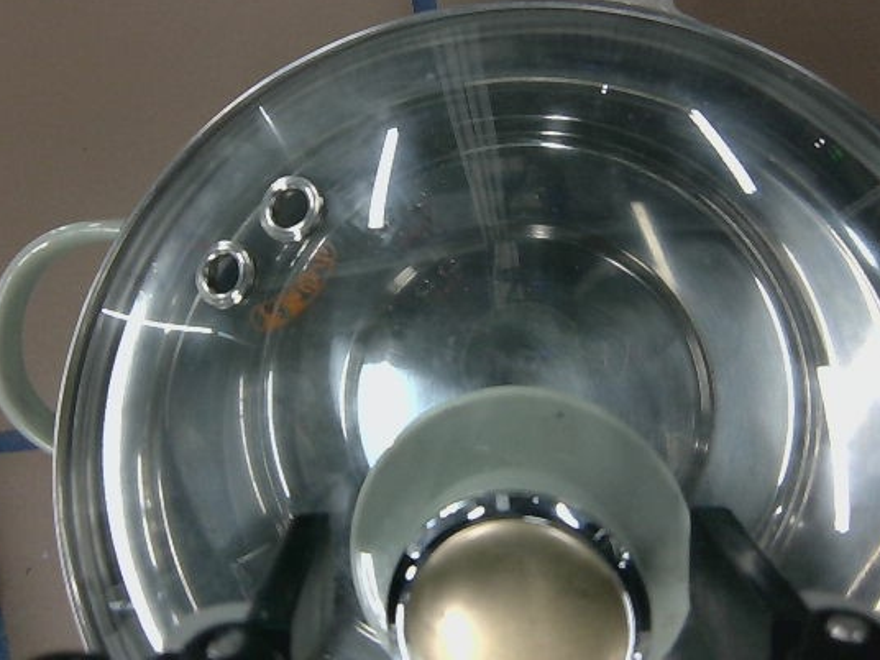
Question: How far is the fingertip position from the beige knob, in centimeters?
Answer: approximately 2.6 centimeters

